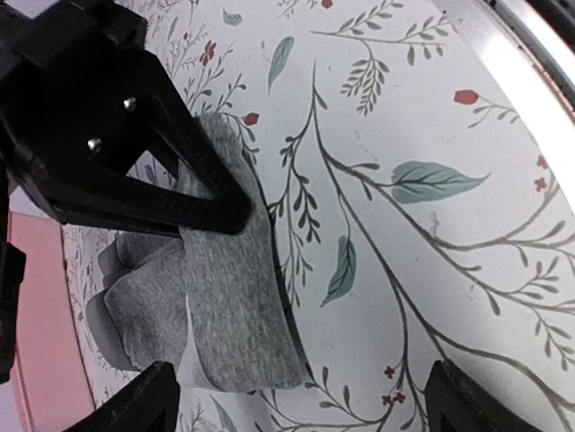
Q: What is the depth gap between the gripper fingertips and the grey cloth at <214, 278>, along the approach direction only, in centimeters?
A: 3.5 cm
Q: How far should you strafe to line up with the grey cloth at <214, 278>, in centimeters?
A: left 3.2 cm
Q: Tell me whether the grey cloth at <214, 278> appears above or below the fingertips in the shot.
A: above
